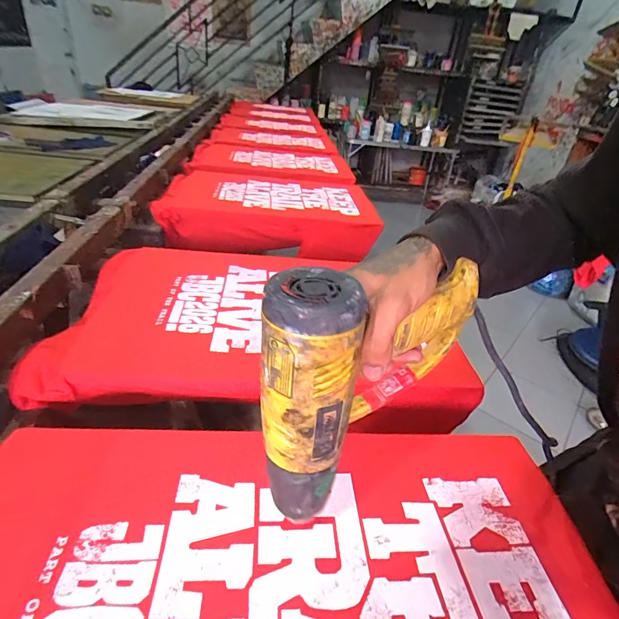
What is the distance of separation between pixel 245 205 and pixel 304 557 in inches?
36.90

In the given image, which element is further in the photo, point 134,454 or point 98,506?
point 134,454

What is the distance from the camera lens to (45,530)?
351 mm

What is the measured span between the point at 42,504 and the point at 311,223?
0.895m

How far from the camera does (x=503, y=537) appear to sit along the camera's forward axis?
39.1cm

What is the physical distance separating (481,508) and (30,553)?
43.0cm

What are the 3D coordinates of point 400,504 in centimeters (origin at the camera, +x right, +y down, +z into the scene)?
(9.6, 20.5, 41.2)

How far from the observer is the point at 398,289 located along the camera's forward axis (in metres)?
0.284

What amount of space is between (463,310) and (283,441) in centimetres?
18.3

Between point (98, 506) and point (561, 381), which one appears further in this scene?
point (561, 381)

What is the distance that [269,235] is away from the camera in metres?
1.117

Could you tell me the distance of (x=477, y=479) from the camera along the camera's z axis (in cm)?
44.6

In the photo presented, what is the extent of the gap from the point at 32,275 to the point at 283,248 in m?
0.656

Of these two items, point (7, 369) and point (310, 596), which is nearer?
point (310, 596)

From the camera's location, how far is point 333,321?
242 millimetres

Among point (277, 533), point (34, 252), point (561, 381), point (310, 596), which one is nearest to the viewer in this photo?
point (310, 596)

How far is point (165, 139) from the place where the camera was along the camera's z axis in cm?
167.4

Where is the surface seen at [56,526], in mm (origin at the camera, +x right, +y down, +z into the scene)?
(-229, 196, 354)

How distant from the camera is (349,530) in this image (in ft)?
1.262

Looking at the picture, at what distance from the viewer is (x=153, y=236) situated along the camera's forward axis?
1.024 m

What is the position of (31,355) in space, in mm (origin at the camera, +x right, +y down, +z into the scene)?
(-372, 61, 523)

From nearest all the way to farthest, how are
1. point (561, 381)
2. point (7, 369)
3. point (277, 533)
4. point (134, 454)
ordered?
point (277, 533) < point (134, 454) < point (7, 369) < point (561, 381)

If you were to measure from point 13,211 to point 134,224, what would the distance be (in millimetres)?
362
